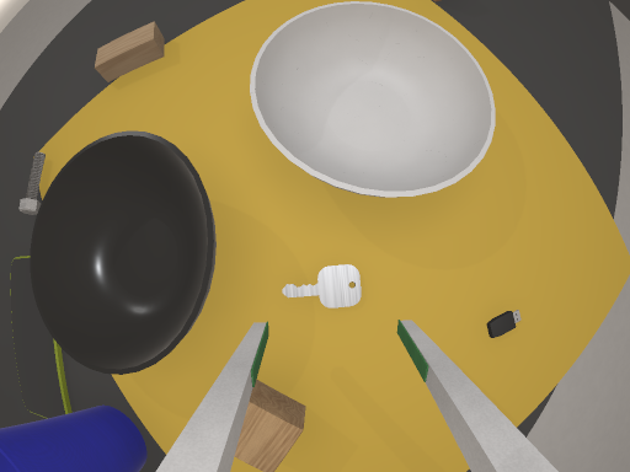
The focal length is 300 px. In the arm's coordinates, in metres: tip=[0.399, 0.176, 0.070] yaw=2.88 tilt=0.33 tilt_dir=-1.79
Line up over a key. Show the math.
Key: at (331, 287)
Going straight down, the gripper lands at: (330, 320)
Gap right in the image ≈ 0.001 m
Gap up in the image ≈ 0.020 m
Image right, in the arm's axes = (cos(yaw), sin(yaw)) = (cos(2.88), sin(2.88)) = (-0.966, 0.259)
Image up, in the arm's axes = (-sin(yaw), cos(yaw)) = (-0.259, -0.966)
Move = gap right × image right + gap up × image up = 0.001 × (-0.966, 0.259) + 0.020 × (-0.259, -0.966) = (-0.006, -0.019) m
Goal = tip + move = (0.399, 0.176) + (-0.006, -0.019) = (0.393, 0.157) m
Distance to move = √((-0.006)² + (-0.019)²) = 0.01992 m
Lined up before the move (within 0.02 m)? 0.01992 < 0.02, so yes
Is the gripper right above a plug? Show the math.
Plug: at (502, 323)
Going straight down, the gripper lands at: (330, 320)
Gap right in the image ≈ 0.115 m
Gap up in the image ≈ -0.009 m
Image right, in the arm's axes = (cos(yaw), sin(yaw)) = (cos(2.88), sin(2.88)) = (-0.966, 0.259)
Image up, in the arm's axes = (-sin(yaw), cos(yaw)) = (-0.259, -0.966)
Move = gap right × image right + gap up × image up = 0.115 × (-0.966, 0.259) + (-0.009) × (-0.259, -0.966) = (-0.109, 0.038) m
Goal = tip + move = (0.399, 0.176) + (-0.109, 0.038) = (0.290, 0.214) m
Distance to move = √((-0.109)² + 0.038²) = 0.115 m
Lined up (within 0.02 m)? 0.115 ≥ 0.02, so no
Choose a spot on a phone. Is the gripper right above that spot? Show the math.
Phone: at (36, 349)
Going straight down, the gripper lands at: (330, 320)
Gap right in the image ≈ -0.242 m
Gap up in the image ≈ -0.046 m
Image right, in the arm's axes = (cos(yaw), sin(yaw)) = (cos(2.88), sin(2.88)) = (-0.966, 0.259)
Image up, in the arm's axes = (-sin(yaw), cos(yaw)) = (-0.259, -0.966)
Move = gap right × image right + gap up × image up = -0.242 × (-0.966, 0.259) + (-0.046) × (-0.259, -0.966) = (0.246, -0.018) m
Goal = tip + move = (0.399, 0.176) + (0.246, -0.018) = (0.645, 0.158) m
Distance to move = √(0.246² + (-0.018)²) = 0.247 m
Lined up (within 0.02 m)? 0.247 ≥ 0.02, so no
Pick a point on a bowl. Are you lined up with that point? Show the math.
Bowl: at (123, 252)
Going straight down, the gripper lands at: (330, 320)
Gap right in the image ≈ -0.141 m
Gap up in the image ≈ 0.040 m
Image right, in the arm's axes = (cos(yaw), sin(yaw)) = (cos(2.88), sin(2.88)) = (-0.966, 0.259)
Image up, in the arm's axes = (-sin(yaw), cos(yaw)) = (-0.259, -0.966)
Move = gap right × image right + gap up × image up = -0.141 × (-0.966, 0.259) + 0.040 × (-0.259, -0.966) = (0.126, -0.075) m
Goal = tip + move = (0.399, 0.176) + (0.126, -0.075) = (0.525, 0.101) m
Distance to move = √(0.126² + (-0.075)²) = 0.147 m
Lined up (within 0.02 m)? 0.147 ≥ 0.02, so no
